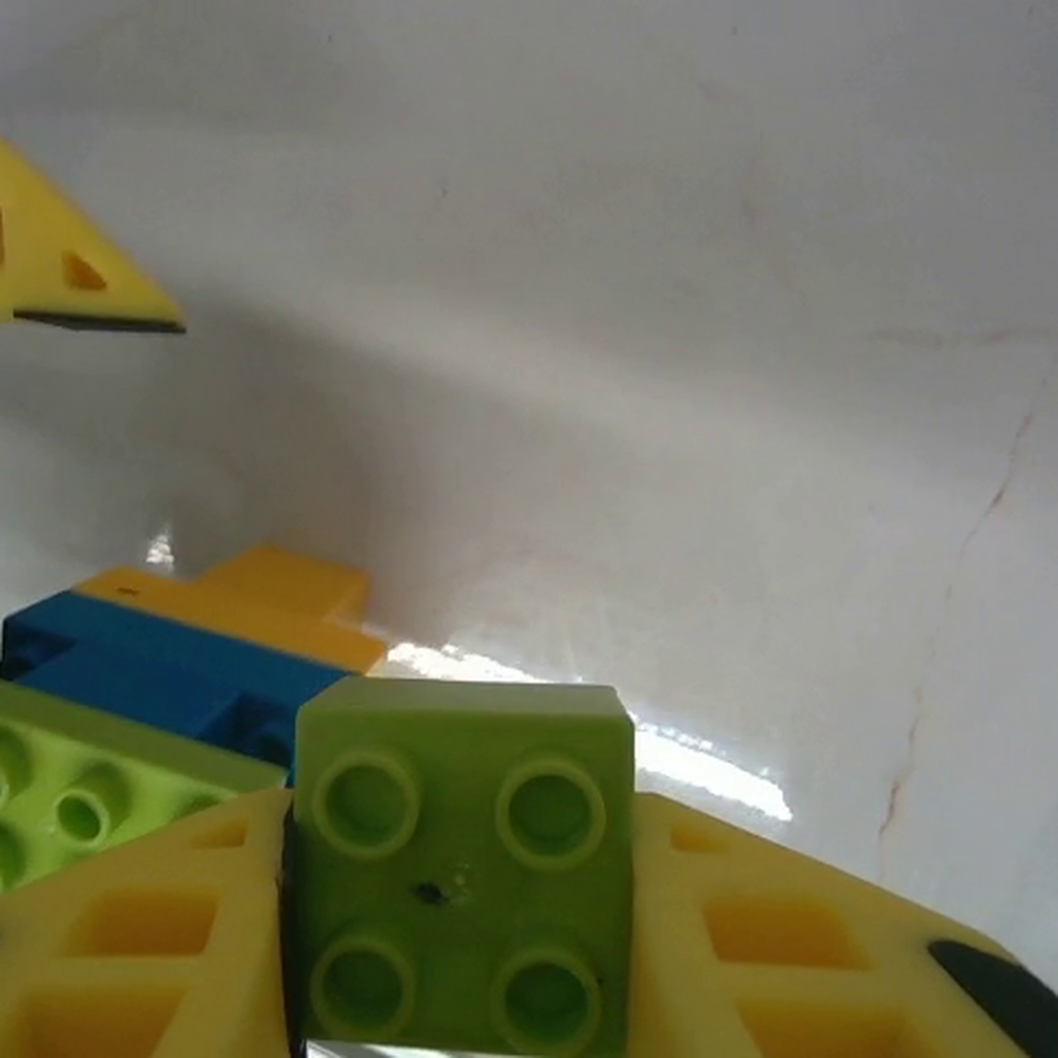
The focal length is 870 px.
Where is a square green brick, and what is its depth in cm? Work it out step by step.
Pixel: (461, 810)
Edge pixels: (296, 864), (631, 869)
Span in the image = sqrt((631 - 296)**2 + (869 - 864)**2) = 335 px
Actual span ~ 3.0 cm
Depth = focal length * actual span / span in the image = 870 * 3.0 / 335 = 7.8 cm
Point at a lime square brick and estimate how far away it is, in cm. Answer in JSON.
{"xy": [60, 781], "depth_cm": 12.5}
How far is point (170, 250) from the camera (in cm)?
21.3
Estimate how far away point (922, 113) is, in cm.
17.4
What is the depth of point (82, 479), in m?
0.23
